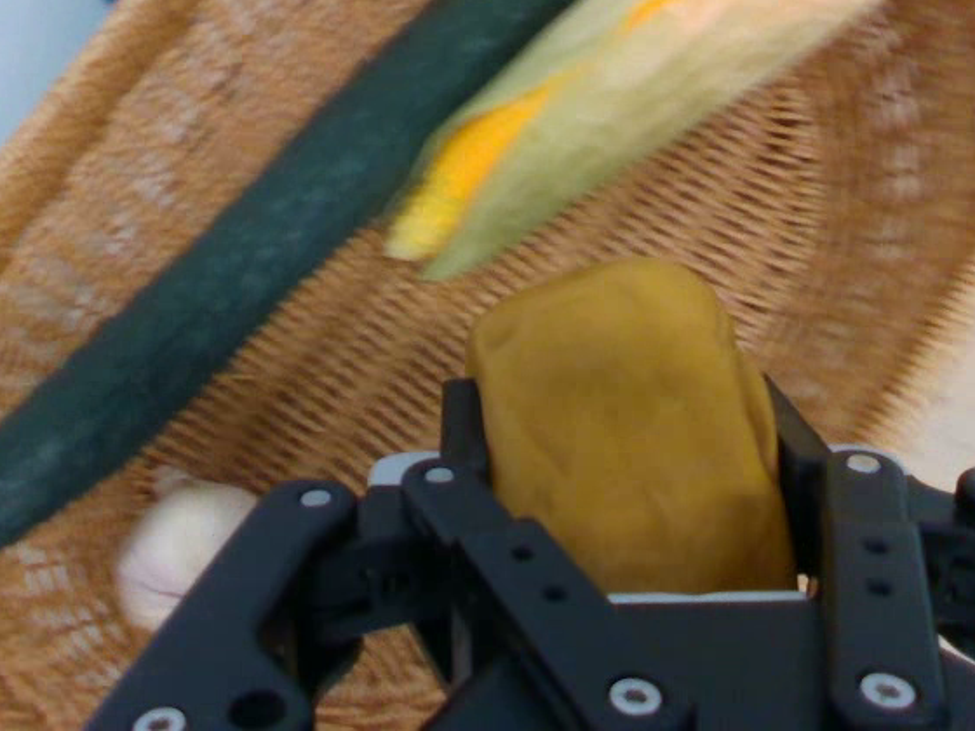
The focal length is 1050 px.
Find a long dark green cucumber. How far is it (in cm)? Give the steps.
Position in the image: (228, 296)
Endpoints: (204, 232), (275, 306)
Size in pixels = sqrt((275 - 204)**2 + (306 - 232)**2) = 103 px
Real size ~ 3.1 cm
Depth = focal length * real size / size in pixels = 1050 * 3.1 / 103 = 31.6 cm
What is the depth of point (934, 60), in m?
0.316
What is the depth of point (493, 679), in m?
0.104
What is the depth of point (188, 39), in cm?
36.5
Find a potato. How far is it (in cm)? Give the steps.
Position in the image: (627, 420)
Endpoints: (490, 467), (773, 410)
Size in pixels = sqrt((773 - 490)**2 + (467 - 410)**2) = 289 px
Real size ~ 4.6 cm
Depth = focal length * real size / size in pixels = 1050 * 4.6 / 289 = 16.7 cm
